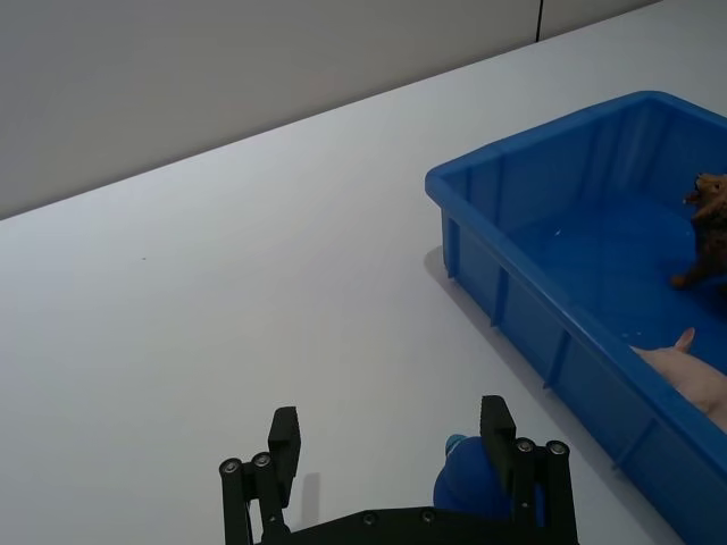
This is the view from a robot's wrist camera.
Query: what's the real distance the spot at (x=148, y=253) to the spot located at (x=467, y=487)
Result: 278mm or so.
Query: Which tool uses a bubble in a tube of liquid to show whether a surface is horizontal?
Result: A spirit level
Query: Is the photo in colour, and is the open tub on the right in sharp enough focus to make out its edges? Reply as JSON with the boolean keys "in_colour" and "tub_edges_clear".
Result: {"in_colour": true, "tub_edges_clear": true}
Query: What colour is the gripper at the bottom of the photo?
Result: Black
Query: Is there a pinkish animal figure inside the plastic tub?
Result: Yes, a pinkish animal figure is partly visible inside the tub.
